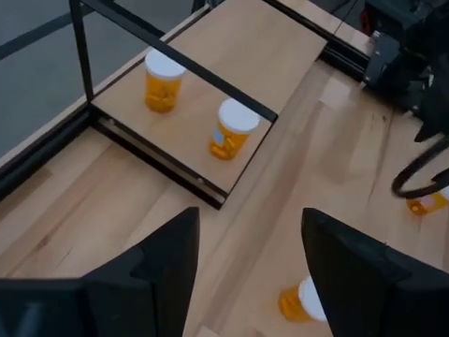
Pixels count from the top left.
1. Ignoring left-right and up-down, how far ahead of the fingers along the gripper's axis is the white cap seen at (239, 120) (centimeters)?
About 22.2 cm along the axis.
